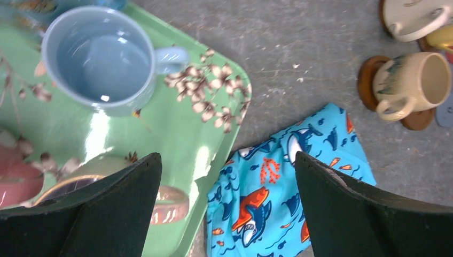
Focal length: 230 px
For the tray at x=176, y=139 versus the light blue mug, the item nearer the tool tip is the tray.
